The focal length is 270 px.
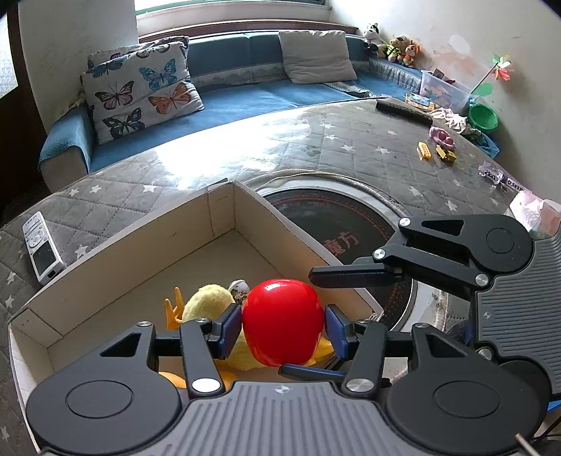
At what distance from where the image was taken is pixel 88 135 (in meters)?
0.987

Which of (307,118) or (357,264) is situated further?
(307,118)

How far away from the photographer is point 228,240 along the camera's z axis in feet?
0.955

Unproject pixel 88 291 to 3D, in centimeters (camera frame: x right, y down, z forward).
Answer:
(-18.3, 5.7, 19.6)

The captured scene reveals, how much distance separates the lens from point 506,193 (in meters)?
0.420

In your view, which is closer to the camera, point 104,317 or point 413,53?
point 104,317

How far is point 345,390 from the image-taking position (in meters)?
0.054

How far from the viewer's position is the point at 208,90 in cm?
153.5

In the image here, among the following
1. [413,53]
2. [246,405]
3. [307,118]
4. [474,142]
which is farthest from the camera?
[413,53]

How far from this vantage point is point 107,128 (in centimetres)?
108.8

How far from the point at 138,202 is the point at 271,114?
1.113 feet

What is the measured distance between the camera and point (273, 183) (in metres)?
0.377

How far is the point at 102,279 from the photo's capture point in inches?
8.02

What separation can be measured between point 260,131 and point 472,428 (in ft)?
1.663

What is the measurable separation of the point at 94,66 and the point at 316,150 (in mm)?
1417

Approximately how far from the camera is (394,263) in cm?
14.0

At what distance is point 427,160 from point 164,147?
505mm

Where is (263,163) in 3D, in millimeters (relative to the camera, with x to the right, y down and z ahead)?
(-26, -101, 405)

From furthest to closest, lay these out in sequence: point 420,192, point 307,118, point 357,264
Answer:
point 307,118 > point 420,192 > point 357,264

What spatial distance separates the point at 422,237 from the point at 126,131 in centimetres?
142.2

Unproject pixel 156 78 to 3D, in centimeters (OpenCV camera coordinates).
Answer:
(-66.4, -82.1, 114.7)

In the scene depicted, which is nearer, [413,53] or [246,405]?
[246,405]

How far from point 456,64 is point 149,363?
2457mm
